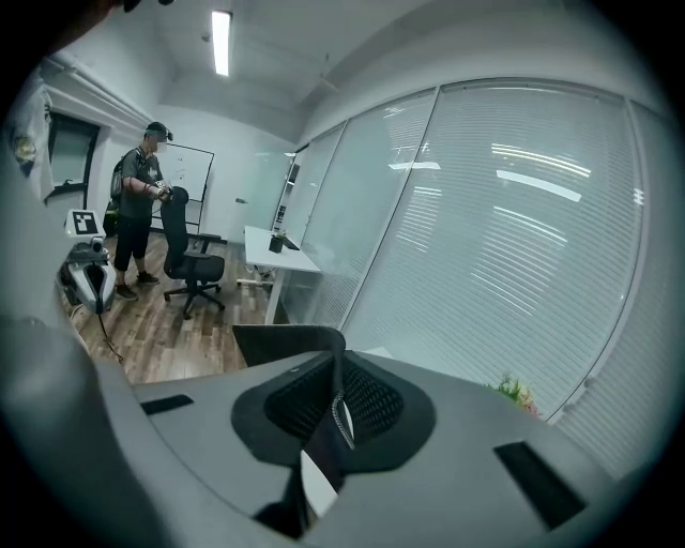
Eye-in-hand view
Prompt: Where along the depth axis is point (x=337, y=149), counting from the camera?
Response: 166 centimetres.

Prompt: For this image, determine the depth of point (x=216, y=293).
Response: 179 centimetres.

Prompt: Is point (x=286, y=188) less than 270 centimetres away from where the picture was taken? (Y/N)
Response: N.

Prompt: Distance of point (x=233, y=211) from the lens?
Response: 317 centimetres.

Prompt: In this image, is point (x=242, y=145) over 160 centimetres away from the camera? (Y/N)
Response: Y.

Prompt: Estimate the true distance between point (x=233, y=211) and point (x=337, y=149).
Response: 285 centimetres.

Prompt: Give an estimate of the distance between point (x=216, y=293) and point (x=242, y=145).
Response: 329 centimetres.

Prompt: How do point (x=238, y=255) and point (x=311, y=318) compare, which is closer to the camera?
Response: Point (x=311, y=318).

